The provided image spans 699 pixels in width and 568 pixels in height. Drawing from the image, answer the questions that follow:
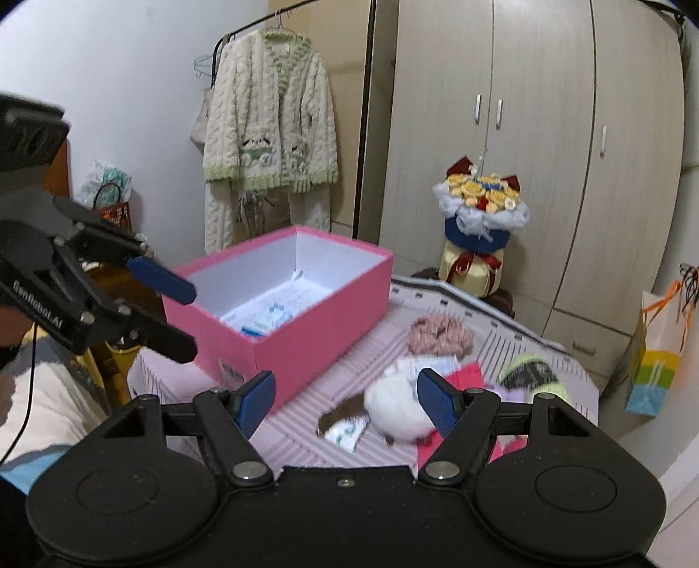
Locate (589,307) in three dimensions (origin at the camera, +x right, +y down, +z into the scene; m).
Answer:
(0.848, 0.017, 0.901)

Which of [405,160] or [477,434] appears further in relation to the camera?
[405,160]

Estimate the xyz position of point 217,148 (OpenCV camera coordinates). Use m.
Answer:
(-0.440, -0.532, 0.974)

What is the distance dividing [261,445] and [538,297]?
104.7cm

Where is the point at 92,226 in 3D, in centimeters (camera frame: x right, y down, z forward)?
(-18.3, -5.5, 17.8)

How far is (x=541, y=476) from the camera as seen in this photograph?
0.159 feet

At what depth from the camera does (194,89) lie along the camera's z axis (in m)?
1.27

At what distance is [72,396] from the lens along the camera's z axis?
23.72 inches

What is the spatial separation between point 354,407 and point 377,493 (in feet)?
1.03

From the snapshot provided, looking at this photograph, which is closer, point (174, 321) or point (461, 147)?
point (174, 321)

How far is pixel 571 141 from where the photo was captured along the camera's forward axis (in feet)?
2.45

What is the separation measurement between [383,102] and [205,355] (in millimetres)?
1311

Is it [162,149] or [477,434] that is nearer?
[477,434]

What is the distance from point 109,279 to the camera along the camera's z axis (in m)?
1.05

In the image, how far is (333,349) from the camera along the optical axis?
1.407 feet

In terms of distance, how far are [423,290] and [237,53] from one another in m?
1.04

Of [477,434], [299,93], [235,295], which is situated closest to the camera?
[477,434]

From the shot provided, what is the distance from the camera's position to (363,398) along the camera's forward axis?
353 millimetres

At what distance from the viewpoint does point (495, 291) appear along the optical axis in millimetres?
957

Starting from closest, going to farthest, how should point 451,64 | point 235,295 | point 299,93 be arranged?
point 235,295 < point 451,64 < point 299,93

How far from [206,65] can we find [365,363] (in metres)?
1.55

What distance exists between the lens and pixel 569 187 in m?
0.81

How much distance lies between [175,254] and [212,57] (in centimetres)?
107.3
